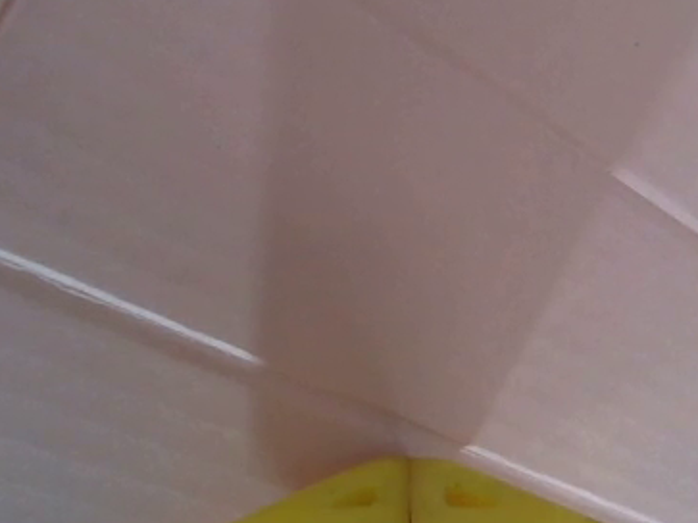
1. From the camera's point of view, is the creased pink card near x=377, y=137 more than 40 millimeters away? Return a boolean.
true
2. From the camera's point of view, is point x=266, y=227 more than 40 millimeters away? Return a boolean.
true
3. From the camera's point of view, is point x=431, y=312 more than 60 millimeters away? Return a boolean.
true
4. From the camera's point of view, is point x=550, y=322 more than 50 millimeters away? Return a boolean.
true
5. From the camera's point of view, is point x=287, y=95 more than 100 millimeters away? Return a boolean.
false
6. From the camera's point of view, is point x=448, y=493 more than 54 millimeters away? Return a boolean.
true
